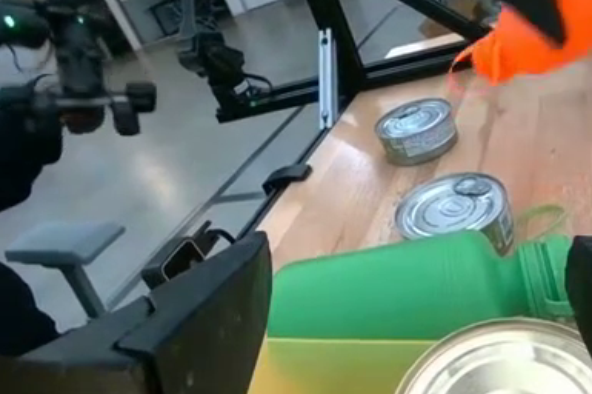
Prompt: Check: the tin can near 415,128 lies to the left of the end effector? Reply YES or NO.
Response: NO

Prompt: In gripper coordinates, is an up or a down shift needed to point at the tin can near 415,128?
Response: down

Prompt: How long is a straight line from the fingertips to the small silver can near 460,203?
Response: approximately 26.8 cm

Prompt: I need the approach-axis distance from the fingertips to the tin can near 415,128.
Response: approximately 38.9 cm

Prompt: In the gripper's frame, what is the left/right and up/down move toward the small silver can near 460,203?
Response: right by 5.8 cm, down by 10.0 cm

